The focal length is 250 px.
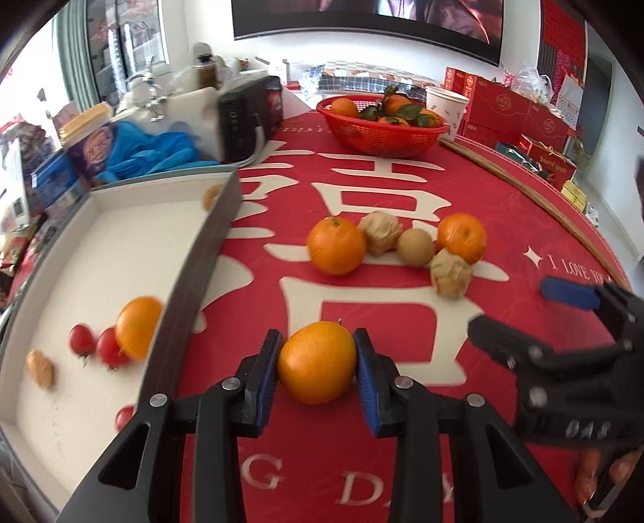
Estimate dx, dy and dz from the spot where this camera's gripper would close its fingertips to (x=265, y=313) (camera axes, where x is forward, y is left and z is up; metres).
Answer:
(0.010, 0.029, 0.012)

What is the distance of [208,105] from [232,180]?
118mm

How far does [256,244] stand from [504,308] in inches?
7.28

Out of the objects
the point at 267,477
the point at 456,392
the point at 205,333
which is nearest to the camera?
the point at 267,477

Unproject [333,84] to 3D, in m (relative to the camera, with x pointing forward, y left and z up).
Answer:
(1.105, -0.098, 1.093)

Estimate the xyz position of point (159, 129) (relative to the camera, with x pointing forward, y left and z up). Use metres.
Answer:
(0.212, 0.184, 0.172)

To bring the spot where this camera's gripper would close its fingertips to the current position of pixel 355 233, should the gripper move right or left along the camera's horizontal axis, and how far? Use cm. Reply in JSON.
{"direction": "right", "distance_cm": 2.3}

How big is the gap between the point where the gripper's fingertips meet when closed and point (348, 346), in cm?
3.0

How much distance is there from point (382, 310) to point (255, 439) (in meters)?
0.099

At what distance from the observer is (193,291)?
0.131 m

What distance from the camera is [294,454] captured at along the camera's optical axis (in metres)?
0.093

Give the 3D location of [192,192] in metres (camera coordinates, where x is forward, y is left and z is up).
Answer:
(0.201, 0.115, 0.077)

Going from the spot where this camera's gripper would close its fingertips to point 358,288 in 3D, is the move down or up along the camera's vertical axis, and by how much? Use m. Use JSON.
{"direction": "up", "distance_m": 0.027}

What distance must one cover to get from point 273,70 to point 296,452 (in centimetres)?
182.3

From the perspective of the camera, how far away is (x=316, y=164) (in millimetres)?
249

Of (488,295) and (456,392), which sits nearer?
(456,392)

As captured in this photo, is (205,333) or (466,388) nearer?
(466,388)

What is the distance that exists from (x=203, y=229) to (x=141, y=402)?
10.4 cm

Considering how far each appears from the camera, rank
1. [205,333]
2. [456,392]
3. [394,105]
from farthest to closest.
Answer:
1. [394,105]
2. [205,333]
3. [456,392]

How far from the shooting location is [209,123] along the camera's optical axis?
0.213 meters

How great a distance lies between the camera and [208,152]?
9.52 inches

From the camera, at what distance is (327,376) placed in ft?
0.313

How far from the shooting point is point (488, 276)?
0.500 ft

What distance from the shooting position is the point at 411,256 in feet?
0.464

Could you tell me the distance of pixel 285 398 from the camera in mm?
111

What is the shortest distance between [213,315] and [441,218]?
193 mm

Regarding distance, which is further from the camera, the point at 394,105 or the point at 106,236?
the point at 394,105
